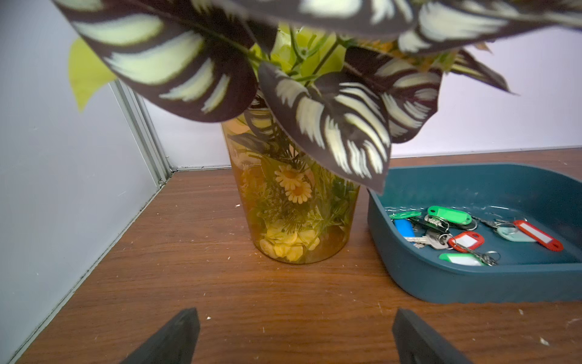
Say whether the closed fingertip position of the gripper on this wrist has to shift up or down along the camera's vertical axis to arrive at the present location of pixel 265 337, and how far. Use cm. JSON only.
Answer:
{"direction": "down", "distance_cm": 6.8}

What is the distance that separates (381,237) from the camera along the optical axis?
0.755 feet

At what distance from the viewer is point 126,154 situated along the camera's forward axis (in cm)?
40.1

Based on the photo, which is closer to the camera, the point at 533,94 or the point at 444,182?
the point at 444,182

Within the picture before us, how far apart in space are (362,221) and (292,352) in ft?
0.595

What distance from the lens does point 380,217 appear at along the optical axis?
22.5 cm

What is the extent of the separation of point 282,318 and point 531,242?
31.7 centimetres

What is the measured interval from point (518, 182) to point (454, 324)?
25.9 cm

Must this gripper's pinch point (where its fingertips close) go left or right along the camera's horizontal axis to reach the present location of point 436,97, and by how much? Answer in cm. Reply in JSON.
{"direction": "right", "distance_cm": 8.9}

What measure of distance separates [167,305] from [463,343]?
0.918 feet

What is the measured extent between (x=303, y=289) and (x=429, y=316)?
121 mm

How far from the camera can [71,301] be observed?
0.225 metres

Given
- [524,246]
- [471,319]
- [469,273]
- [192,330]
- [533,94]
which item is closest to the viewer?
[192,330]

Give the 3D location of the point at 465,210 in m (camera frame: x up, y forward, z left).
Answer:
(-0.019, 0.305, -0.260)

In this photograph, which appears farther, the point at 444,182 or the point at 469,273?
the point at 444,182

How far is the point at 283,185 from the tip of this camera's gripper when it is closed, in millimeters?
119

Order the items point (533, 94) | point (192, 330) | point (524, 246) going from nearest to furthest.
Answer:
point (192, 330), point (524, 246), point (533, 94)

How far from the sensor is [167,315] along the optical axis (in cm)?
20.6

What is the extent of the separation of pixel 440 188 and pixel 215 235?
1.112ft

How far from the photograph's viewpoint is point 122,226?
37.1 centimetres

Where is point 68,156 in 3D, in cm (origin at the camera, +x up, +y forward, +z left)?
(5.5, 29.7, 32.4)

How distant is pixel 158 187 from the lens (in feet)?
1.533

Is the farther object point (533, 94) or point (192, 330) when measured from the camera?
point (533, 94)

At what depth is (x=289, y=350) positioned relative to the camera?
0.577ft

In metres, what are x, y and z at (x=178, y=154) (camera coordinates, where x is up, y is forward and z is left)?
(0.093, 0.487, 0.269)

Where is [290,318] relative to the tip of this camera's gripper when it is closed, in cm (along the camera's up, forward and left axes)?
(-6.0, 10.2, 0.1)

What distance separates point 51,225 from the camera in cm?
26.3
